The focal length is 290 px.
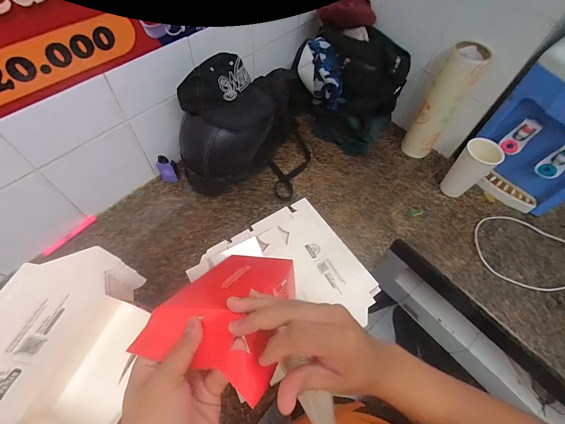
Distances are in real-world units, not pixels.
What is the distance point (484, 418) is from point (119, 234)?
29.67 inches

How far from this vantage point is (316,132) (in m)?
0.910

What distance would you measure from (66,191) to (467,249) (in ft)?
3.190

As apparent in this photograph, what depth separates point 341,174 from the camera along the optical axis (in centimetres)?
82.8

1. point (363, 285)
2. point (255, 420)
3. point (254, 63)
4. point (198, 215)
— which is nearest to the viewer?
point (255, 420)

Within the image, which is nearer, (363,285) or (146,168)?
(363,285)

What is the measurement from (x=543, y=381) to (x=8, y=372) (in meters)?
0.999

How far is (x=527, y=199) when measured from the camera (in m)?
0.777

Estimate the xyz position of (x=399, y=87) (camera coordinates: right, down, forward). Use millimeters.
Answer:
(319, -339, 779)

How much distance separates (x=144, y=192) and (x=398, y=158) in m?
0.745

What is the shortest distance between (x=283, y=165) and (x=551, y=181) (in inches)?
26.72

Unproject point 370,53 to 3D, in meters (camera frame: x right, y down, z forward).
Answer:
(0.239, -0.428, 0.774)

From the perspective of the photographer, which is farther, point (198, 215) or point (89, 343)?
point (198, 215)

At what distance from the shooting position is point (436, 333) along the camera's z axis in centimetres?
86.7

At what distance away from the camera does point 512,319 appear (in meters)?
0.637

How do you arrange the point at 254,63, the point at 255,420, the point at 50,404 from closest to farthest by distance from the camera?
the point at 50,404 → the point at 255,420 → the point at 254,63

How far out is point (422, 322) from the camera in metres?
0.902

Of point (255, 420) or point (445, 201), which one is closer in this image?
point (255, 420)

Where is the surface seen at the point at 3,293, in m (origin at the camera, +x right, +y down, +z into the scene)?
(-0.342, 0.100, 0.350)

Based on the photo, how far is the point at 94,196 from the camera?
0.705 metres

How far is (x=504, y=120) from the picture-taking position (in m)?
0.722

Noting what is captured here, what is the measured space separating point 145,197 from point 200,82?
347mm

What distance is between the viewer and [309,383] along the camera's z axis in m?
0.244
